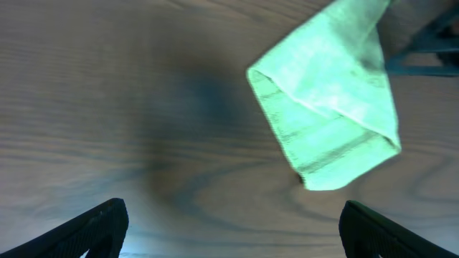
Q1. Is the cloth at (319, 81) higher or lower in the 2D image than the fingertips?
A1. higher

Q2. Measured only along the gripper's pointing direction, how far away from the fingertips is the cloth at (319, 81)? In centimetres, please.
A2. approximately 22.9 centimetres

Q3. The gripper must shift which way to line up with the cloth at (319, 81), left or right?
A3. right

